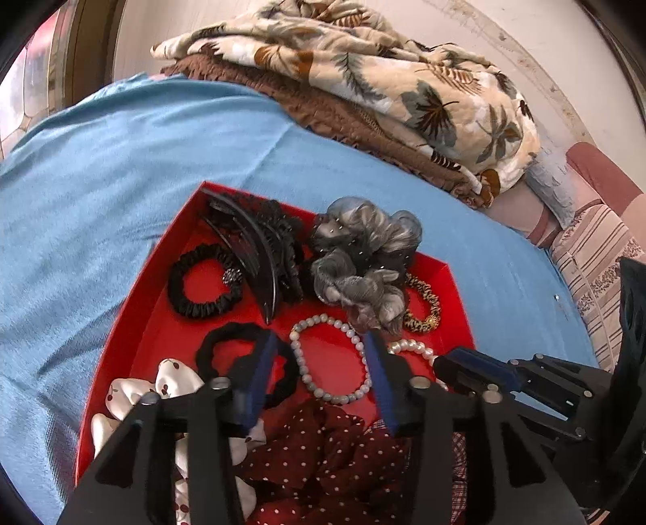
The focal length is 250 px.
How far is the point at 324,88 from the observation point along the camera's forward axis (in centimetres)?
35.5

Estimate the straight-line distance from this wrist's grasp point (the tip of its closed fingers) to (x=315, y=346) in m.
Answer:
0.026

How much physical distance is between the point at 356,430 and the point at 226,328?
87 mm

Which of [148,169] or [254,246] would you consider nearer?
[254,246]

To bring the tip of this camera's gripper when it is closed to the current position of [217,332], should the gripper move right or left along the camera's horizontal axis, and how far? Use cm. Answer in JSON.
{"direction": "left", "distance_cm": 5.7}

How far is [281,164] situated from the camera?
0.283m

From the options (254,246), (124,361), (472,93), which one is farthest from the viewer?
(472,93)

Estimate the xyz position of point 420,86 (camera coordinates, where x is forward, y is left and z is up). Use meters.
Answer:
(0.328, -0.178, 0.333)

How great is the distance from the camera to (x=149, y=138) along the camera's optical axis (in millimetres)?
229

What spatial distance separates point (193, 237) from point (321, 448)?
15.7cm

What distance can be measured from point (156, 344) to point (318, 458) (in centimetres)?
10.2

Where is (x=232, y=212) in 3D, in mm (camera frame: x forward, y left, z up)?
(152, 57, 38)

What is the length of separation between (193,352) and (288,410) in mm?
62

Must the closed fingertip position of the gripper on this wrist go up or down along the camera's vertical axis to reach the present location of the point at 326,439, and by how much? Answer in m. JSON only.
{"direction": "down", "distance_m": 0.038}

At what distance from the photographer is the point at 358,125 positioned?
397 mm

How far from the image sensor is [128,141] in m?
0.211

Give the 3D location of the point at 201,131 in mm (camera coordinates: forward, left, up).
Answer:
(278, 167, 196)

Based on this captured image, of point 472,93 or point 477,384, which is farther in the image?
point 472,93

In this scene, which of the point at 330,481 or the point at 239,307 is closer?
the point at 330,481

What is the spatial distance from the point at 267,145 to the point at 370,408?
1.069ft

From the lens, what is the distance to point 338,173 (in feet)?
1.066

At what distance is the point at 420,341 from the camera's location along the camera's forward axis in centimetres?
18.9

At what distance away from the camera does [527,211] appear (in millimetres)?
530

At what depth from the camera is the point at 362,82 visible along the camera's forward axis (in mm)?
329

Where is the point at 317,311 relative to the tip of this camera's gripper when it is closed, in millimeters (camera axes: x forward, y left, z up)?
(38, 2, 8)

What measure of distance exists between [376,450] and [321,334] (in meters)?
0.087

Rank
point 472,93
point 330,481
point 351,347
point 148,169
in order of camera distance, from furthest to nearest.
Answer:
point 472,93
point 148,169
point 351,347
point 330,481
